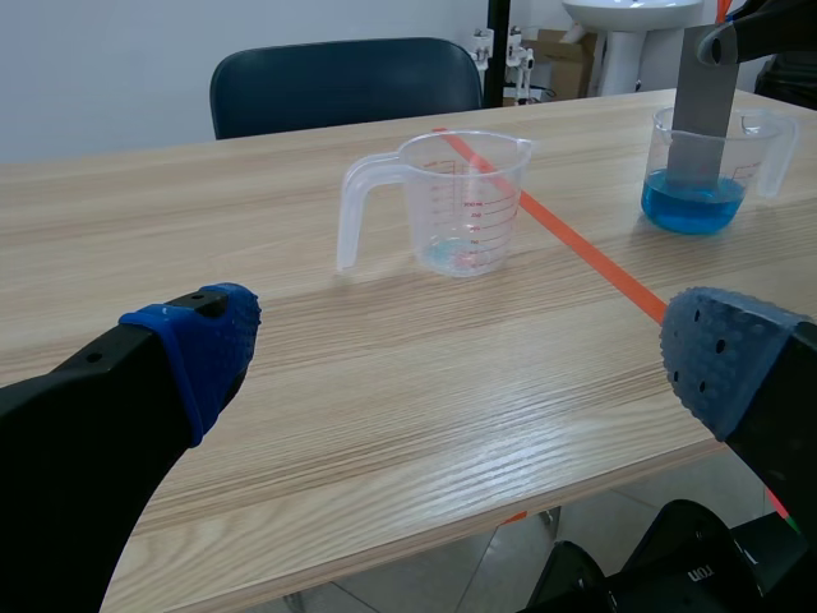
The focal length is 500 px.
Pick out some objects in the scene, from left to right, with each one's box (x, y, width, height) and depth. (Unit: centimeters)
- dark blue chair: [211, 38, 270, 101]; 75.1 cm
- clear plastic measuring cup: [337, 132, 195, 145]; 31.6 cm
- orange tape strip: [443, 134, 223, 190]; 35.7 cm
- brown cardboard box: [522, 29, 74, 72]; 251.7 cm
- blue liquid: [641, 170, 103, 64]; 41.1 cm
- clear plastic measuring cup: [641, 107, 158, 127]; 39.4 cm
- grey metal plate: [668, 24, 71, 161]; 36.0 cm

